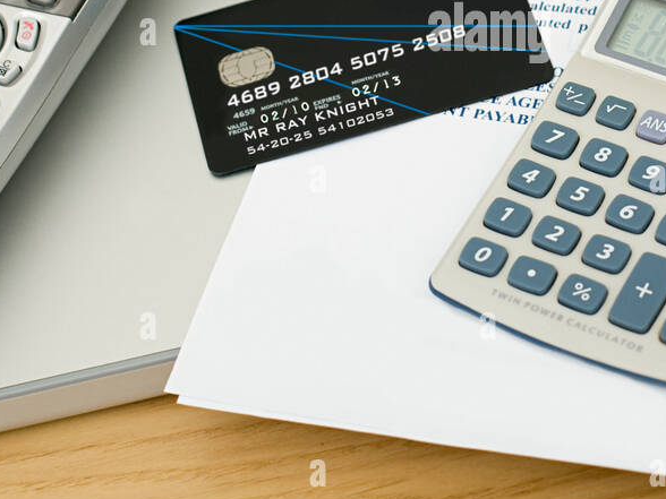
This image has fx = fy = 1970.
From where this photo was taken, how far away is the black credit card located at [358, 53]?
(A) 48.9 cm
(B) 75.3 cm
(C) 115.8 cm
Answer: (A)
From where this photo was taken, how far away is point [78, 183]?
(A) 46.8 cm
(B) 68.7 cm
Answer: (A)
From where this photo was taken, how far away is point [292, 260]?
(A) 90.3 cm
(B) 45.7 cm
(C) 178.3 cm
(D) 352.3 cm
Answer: (B)
